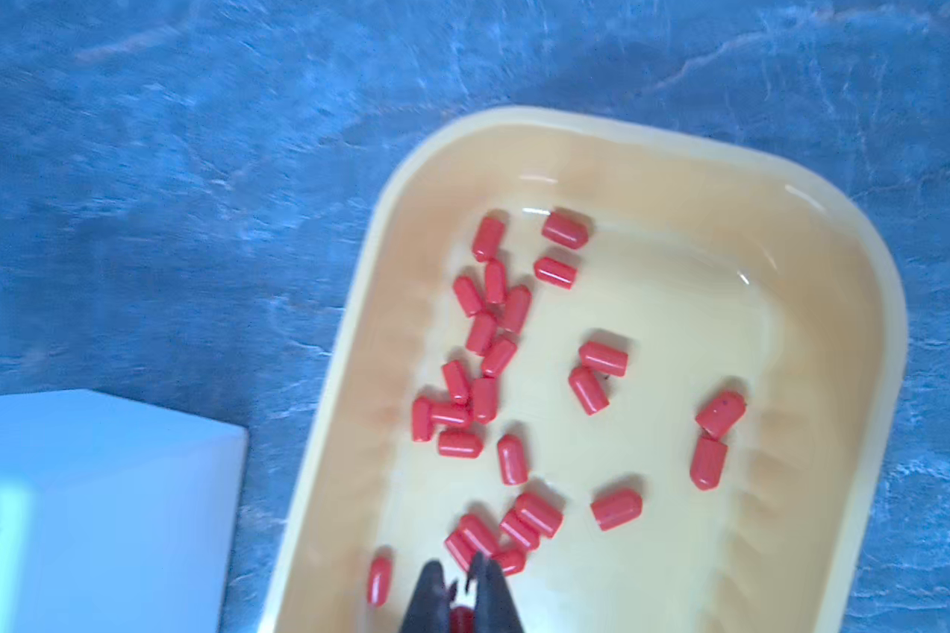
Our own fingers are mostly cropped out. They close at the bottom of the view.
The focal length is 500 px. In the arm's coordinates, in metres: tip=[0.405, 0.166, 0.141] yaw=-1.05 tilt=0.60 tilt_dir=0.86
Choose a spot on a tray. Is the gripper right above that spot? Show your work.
Tray: at (882, 307)
Spot straight below the gripper: (521, 468)
Gap right in the image: about 0.105 m
Gap up in the image: about 0.056 m
Image right, in the arm's axes = (cos(yaw), sin(yaw)) = (cos(-1.05), sin(-1.05)) = (0.498, -0.867)
Image up, in the arm's axes = (-sin(yaw), cos(yaw)) = (0.867, 0.498)
Move = gap right * image right + gap up * image up = 0.105 * (0.498, -0.867) + 0.056 * (0.867, 0.498) = (0.101, -0.063) m
New position = tip + move = (0.405, 0.166) + (0.101, -0.063) = (0.506, 0.103) m
Distance to move = sqrt(0.101^2 + (-0.063)^2) = 0.119 m
Lined up (within 0.02 m)? 0.119 >= 0.02, so no
